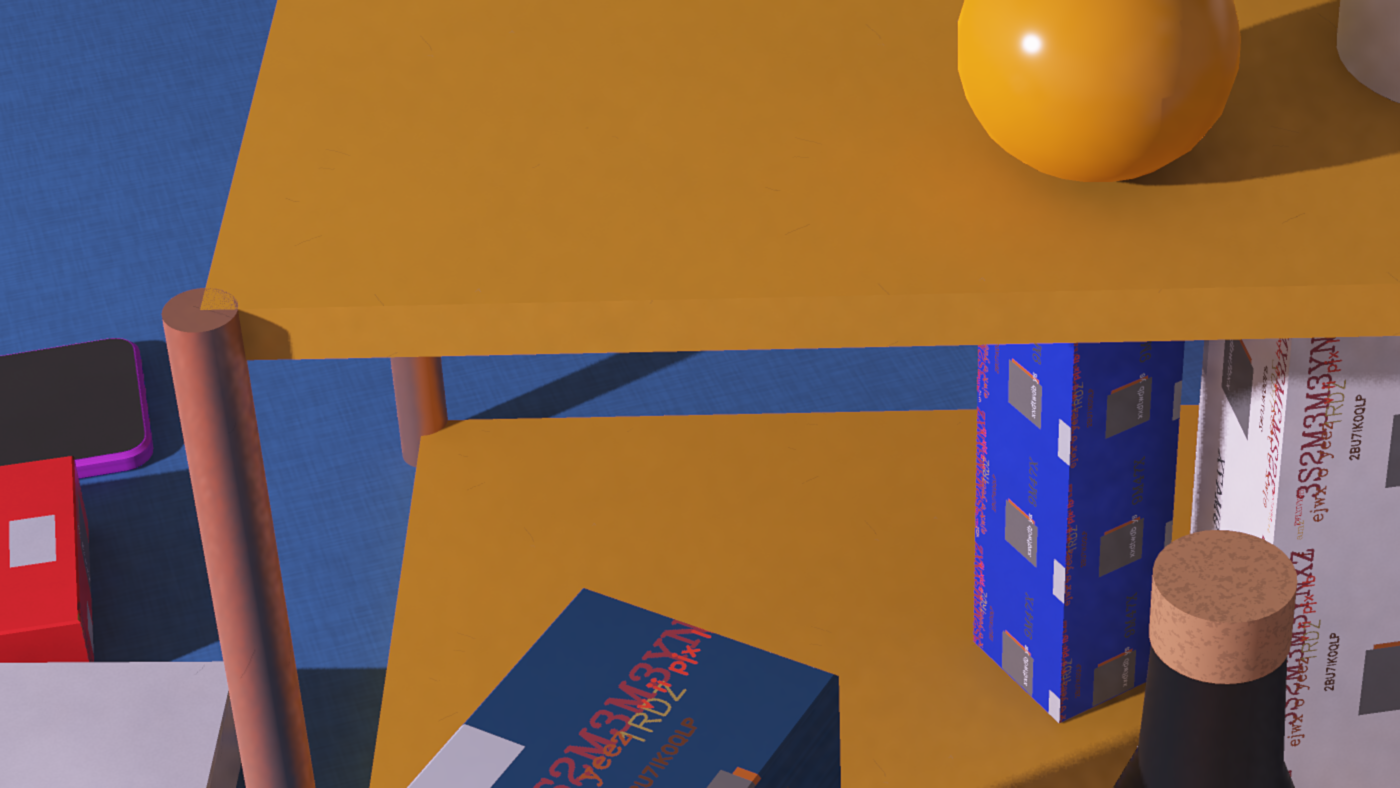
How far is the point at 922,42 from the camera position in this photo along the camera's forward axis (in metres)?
0.77

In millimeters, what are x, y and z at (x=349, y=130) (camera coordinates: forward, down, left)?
(746, -63, 84)

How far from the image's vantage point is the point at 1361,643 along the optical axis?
0.84m

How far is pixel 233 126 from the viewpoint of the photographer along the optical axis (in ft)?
4.10

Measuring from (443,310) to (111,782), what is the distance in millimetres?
285

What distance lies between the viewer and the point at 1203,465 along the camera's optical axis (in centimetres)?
87.1

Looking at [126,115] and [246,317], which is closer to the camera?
[246,317]

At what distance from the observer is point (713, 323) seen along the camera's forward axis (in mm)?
689

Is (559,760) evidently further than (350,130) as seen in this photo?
No

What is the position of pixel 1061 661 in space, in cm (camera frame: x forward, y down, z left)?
(92.0, 7.9, -10.6)

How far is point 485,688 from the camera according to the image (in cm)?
95.9

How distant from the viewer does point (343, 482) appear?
1.06m

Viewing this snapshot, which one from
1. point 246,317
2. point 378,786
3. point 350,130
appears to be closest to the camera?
point 246,317

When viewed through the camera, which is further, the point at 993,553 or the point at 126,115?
the point at 126,115

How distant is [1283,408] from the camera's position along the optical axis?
30.92 inches

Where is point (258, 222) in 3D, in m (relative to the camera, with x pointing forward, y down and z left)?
(0.716, -0.039, 0.101)

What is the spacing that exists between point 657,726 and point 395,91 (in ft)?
0.62

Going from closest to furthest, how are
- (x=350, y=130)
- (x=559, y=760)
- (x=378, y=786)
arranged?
(x=559, y=760) < (x=350, y=130) < (x=378, y=786)

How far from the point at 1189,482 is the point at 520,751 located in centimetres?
42.8

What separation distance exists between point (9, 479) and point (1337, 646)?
441 millimetres

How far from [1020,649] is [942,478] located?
0.10 metres

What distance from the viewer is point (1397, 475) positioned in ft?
2.63

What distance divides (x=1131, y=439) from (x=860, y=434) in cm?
18.1
